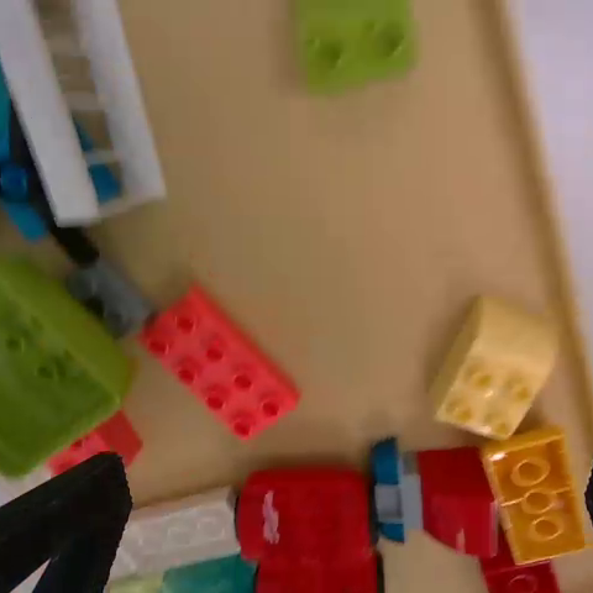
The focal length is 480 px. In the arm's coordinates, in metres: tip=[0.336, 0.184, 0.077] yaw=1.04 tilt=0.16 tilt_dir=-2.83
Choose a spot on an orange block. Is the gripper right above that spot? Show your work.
Orange block: pixel (534, 493)
Spot straight below the gripper: (390, 298)
Gap right in the image ≈ 0.063 m
Gap up in the image ≈ -0.080 m
Image right, in the arm's axes = (cos(yaw), sin(yaw)) = (cos(1.04), sin(1.04)) = (0.506, 0.862)
Image up, in the arm's axes = (-sin(yaw), cos(yaw)) = (-0.862, 0.506)
Move = gap right × image right + gap up × image up = 0.063 × (0.506, 0.862) + (-0.080) × (-0.862, 0.506) = (0.101, 0.014) m
New position = tip + move = (0.336, 0.184) + (0.101, 0.014) = (0.437, 0.198) m
Length of the move = √(0.101² + 0.014²) = 0.102 m
Lined up (within 0.02 m)? 0.102 ≥ 0.02, so no
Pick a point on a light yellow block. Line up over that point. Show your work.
Light yellow block: pixel (494, 368)
Spot straight below the gripper: (390, 298)
Gap right in the image ≈ 0.040 m
Gap up in the image ≈ -0.019 m
Image right, in the arm's axes = (cos(yaw), sin(yaw)) = (cos(1.04), sin(1.04)) = (0.506, 0.862)
Image up, in the arm's axes = (-sin(yaw), cos(yaw)) = (-0.862, 0.506)
Move = gap right × image right + gap up × image up = 0.040 × (0.506, 0.862) + (-0.019) × (-0.862, 0.506) = (0.037, 0.025) m
New position = tip + move = (0.336, 0.184) + (0.037, 0.025) = (0.373, 0.209) m
Length of the move = √(0.037² + 0.025²) = 0.045 m
Already lined up (within 0.02 m)? 0.045 ≥ 0.02, so no
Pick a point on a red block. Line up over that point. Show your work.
Red block: pixel (220, 361)
Spot straight below the gripper: (390, 298)
Gap right in the image ≈ -0.066 m
Gap up in the image ≈ -0.024 m
Image right, in the arm's axes = (cos(yaw), sin(yaw)) = (cos(1.04), sin(1.04)) = (0.506, 0.862)
Image up, in the arm's axes = (-sin(yaw), cos(yaw)) = (-0.862, 0.506)
Move = gap right × image right + gap up × image up = -0.066 × (0.506, 0.862) + (-0.024) × (-0.862, 0.506) = (-0.013, -0.069) m
New position = tip + move = (0.336, 0.184) + (-0.013, -0.069) = (0.323, 0.115) m
Length of the move = √((-0.013)² + (-0.069)²) = 0.070 m
Already lined up (within 0.02 m)? 0.070 ≥ 0.02, so no
